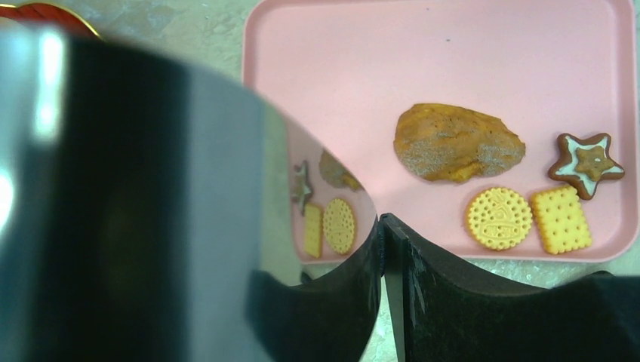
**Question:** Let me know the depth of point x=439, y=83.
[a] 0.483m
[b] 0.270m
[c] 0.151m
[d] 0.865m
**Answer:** b

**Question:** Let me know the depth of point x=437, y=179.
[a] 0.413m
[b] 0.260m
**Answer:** b

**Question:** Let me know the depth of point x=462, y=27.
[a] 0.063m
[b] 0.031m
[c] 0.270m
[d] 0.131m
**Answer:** c

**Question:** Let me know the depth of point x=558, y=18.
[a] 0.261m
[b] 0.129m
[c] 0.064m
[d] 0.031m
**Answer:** a

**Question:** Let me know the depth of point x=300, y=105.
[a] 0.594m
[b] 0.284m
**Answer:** b

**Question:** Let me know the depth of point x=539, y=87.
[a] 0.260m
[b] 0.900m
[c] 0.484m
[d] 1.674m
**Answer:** a

